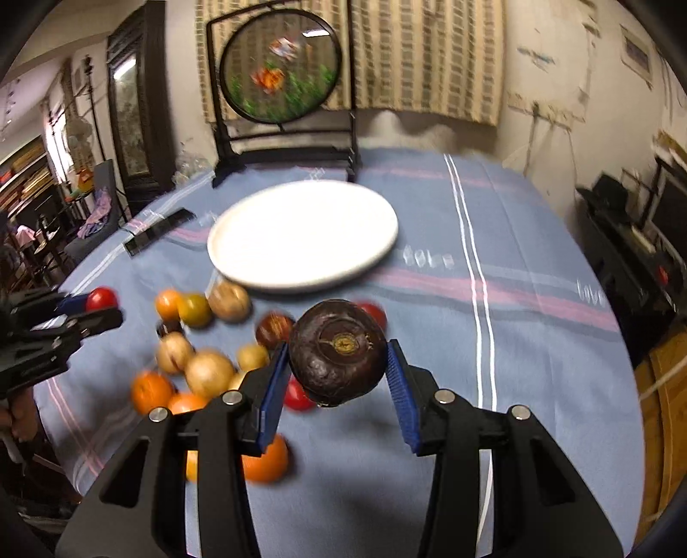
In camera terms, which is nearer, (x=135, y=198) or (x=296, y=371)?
(x=296, y=371)

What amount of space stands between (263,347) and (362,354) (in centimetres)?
13.9

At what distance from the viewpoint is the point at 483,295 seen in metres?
0.256

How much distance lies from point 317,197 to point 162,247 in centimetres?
28.4

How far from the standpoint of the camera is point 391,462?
0.501 ft

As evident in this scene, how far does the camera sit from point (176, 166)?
53.15 inches

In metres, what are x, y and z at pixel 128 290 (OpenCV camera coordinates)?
(-0.317, 0.015, 0.302)

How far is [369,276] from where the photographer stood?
29.9 cm

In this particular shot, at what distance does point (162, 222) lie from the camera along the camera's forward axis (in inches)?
17.11

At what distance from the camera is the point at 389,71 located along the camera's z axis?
80.3 cm

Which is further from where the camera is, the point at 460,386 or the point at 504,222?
the point at 504,222

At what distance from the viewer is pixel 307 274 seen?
301 millimetres

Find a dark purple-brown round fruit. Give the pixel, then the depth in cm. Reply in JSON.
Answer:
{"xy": [336, 360], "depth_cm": 10.1}

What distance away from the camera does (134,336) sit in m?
0.238

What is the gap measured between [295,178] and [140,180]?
1556mm

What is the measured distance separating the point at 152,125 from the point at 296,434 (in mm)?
1730

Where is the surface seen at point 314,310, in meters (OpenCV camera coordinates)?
(-0.012, 0.013, 0.118)

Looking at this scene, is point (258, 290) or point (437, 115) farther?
point (437, 115)
